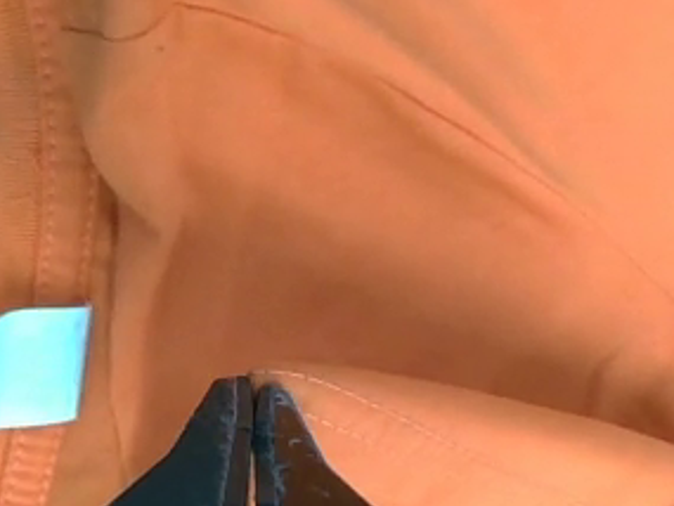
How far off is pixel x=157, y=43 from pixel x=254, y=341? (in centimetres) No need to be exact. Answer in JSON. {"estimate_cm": 7}
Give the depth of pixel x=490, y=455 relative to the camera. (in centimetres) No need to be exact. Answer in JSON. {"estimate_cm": 24}
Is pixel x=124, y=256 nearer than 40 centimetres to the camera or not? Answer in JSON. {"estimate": true}
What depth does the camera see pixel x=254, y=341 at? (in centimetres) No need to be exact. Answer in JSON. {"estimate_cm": 21}
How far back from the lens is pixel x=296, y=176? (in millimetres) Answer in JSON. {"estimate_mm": 202}
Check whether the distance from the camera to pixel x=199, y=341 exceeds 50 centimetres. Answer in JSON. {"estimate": false}
